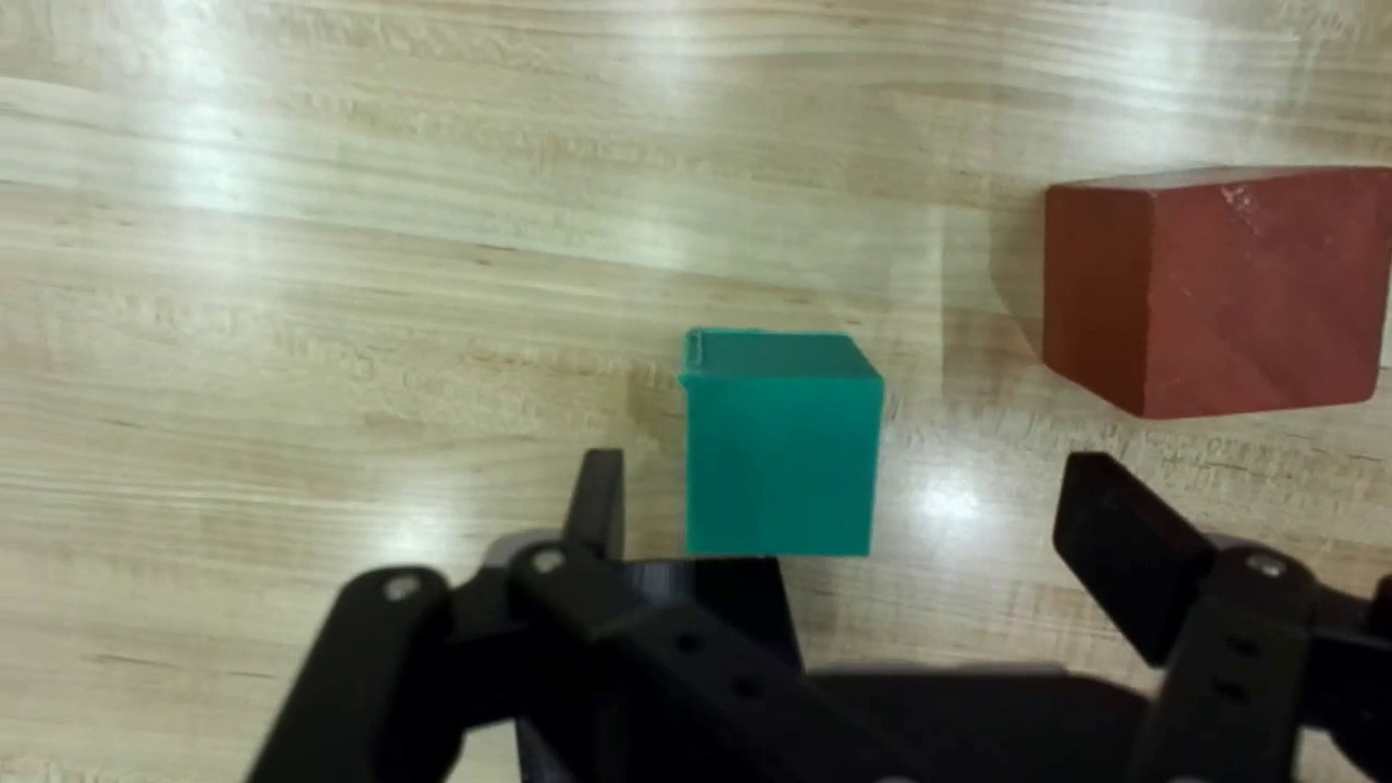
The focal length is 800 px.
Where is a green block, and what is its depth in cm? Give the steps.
Pixel: (785, 387)
Edge pixels: (688, 441), (877, 446)
Size in the image = √((877 − 688)² + (446 − 441)²) = 189 px
Physical size ≈ 4.3 cm
Distance = focal length × physical size ÷ size in the image = 800 × 4.3 ÷ 189 = 18.2 cm
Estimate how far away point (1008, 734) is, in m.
0.085
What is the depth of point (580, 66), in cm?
20.4
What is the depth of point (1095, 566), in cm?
14.5
